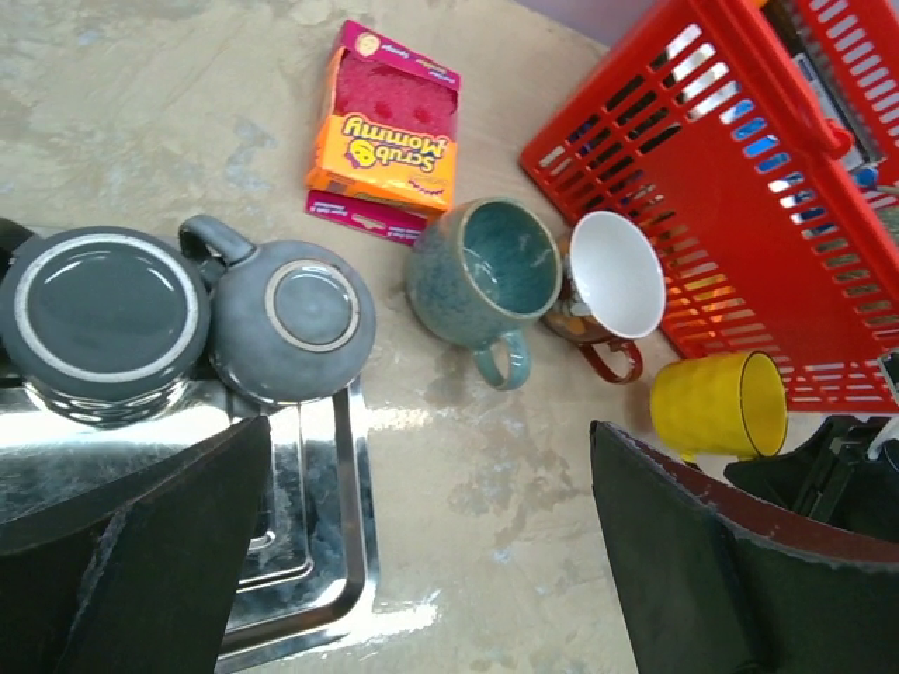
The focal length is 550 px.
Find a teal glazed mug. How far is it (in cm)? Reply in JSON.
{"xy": [485, 266], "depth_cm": 46.9}
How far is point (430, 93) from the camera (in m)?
0.444
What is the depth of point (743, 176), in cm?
40.5
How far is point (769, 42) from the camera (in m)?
0.325
